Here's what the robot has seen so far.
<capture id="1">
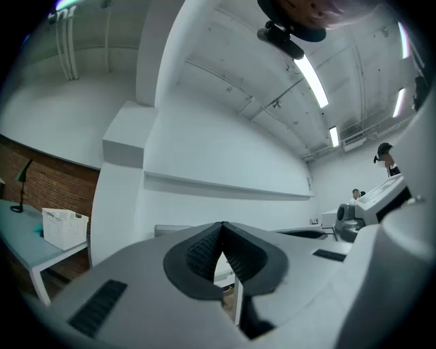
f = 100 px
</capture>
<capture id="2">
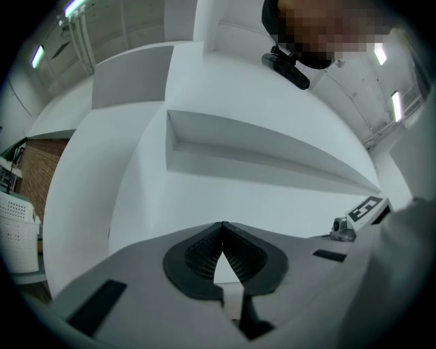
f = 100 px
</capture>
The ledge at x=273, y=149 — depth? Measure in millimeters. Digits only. 418
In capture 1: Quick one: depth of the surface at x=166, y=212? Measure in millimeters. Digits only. 939
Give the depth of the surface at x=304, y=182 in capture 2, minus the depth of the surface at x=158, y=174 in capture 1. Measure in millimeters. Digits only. -458
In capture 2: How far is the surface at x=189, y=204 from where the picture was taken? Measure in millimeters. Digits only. 336
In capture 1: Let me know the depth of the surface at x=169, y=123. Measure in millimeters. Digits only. 1075
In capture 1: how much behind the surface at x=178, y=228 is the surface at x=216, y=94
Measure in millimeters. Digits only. 696
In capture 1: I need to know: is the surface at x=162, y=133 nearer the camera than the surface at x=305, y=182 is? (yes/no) Yes
